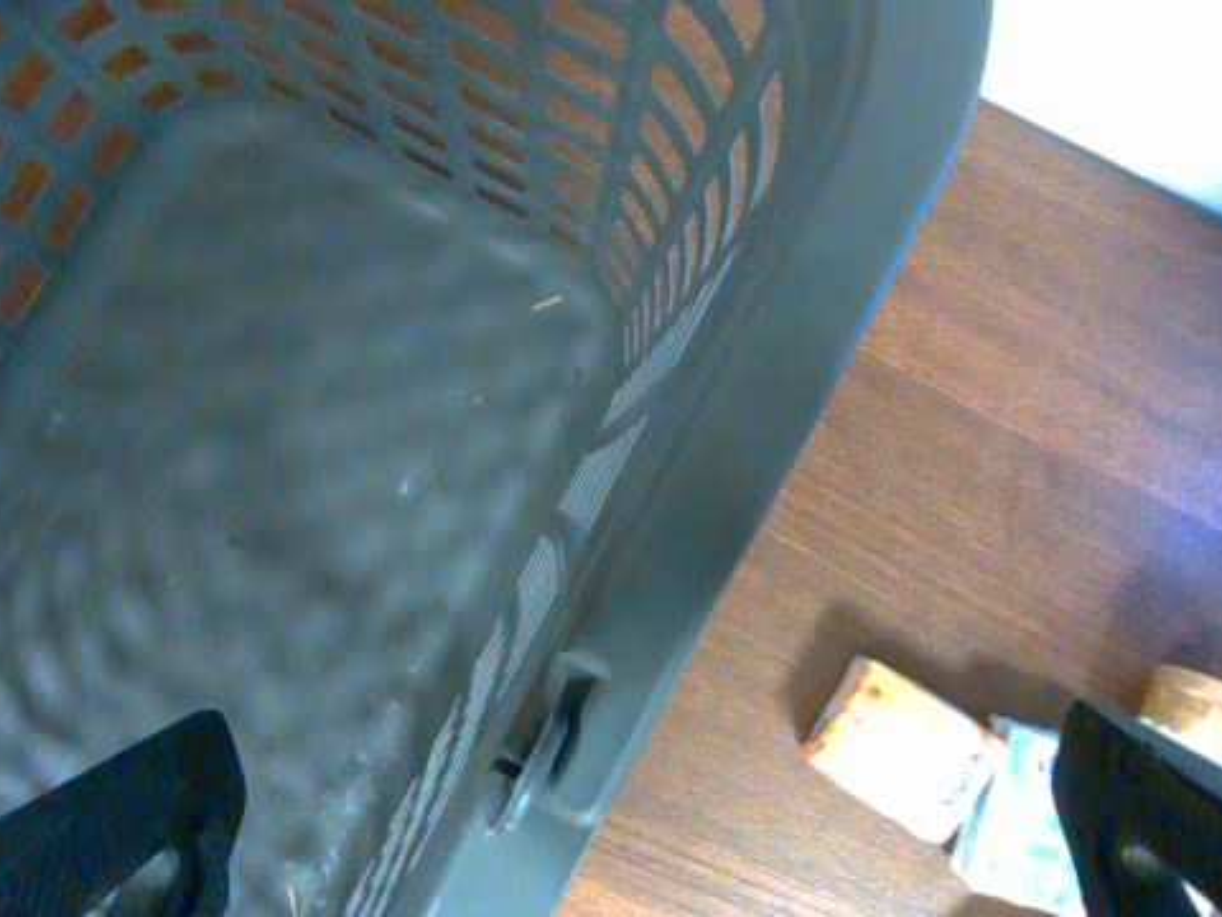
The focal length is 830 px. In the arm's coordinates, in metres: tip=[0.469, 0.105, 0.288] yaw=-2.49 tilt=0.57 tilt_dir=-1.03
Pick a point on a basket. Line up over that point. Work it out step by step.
Basket: at (296, 383)
Where the gripper would land: (637, 711)
Offset right in the picture ≈ -0.141 m
Offset up in the picture ≈ 0.096 m
Picture right, in the arm's axes = (cos(yaw), sin(yaw)) = (cos(-2.49), sin(-2.49)) = (-0.795, -0.606)
Picture up, in the arm's axes = (-sin(yaw), cos(yaw)) = (0.606, -0.795)
Move = offset right * picture right + offset up * picture up = -0.141 * (-0.795, -0.606) + 0.096 * (0.606, -0.795) = (0.170, 0.009) m
Target = tip + move = (0.469, 0.105) + (0.170, 0.009) = (0.639, 0.114) m
Length of the move = sqrt(0.170^2 + 0.009^2) = 0.170 m
Lined up before moving (within 0.02 m)? 0.170 >= 0.02, so no
